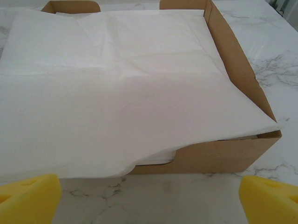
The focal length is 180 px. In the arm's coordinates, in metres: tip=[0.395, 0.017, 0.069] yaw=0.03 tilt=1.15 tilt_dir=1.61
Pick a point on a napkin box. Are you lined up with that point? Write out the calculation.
Napkin box: pixel (233, 154)
Going straight down, the gripper lands at: (151, 210)
Error right in the picture ≈ 0.056 m
Error up in the picture ≈ 0.026 m
Picture right, in the arm's axes = (cos(yaw), sin(yaw)) = (cos(0.03), sin(0.03)) = (1.000, 0.030)
Picture up, in the arm's axes = (-sin(yaw), cos(yaw)) = (-0.030, 1.000)
Move = error right * picture right + error up * picture up = 0.056 * (1.000, 0.030) + 0.026 * (-0.030, 1.000) = (0.055, 0.028) m
Target = tip + move = (0.395, 0.017) + (0.055, 0.028) = (0.450, 0.045) m
Distance to move = sqrt(0.055^2 + 0.028^2) = 0.062 m
Lined up (within 0.02 m)? 0.062 >= 0.02, so no
